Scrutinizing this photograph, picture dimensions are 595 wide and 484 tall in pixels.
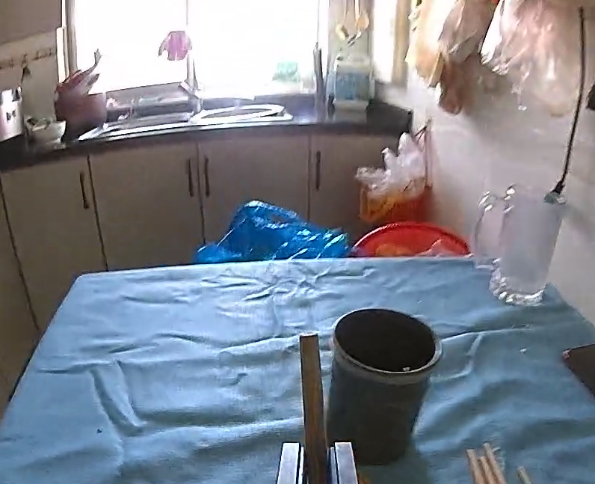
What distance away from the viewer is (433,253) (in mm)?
1068

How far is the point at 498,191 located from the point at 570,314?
501 millimetres

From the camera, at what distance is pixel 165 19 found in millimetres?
1855

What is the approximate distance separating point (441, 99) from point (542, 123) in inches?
13.77

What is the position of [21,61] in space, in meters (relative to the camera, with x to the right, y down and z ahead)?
(-1.223, -0.877, 1.695)

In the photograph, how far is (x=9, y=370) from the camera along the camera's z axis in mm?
1338

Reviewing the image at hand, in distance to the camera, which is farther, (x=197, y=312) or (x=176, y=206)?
(x=176, y=206)

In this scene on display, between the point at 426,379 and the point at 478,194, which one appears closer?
the point at 426,379

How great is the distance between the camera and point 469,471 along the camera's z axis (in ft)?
1.052

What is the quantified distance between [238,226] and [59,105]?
44.80 inches

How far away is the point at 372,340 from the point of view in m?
0.356

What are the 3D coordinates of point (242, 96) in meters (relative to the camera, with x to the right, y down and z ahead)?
(-0.239, -0.642, 1.943)

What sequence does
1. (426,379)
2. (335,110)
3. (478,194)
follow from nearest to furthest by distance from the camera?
(426,379) → (478,194) → (335,110)

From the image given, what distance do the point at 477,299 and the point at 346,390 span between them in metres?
0.347

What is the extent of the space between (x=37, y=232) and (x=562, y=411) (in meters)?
1.645

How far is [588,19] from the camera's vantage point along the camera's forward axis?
624mm

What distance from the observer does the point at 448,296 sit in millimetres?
592

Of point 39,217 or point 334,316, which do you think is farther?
point 39,217

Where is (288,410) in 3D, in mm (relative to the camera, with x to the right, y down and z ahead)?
(-9, 149, 391)

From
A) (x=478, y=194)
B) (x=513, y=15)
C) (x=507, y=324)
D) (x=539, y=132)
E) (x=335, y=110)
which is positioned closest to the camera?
(x=507, y=324)

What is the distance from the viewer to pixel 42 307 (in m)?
1.598

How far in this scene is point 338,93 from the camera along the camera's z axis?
187.8cm

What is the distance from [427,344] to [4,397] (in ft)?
4.930
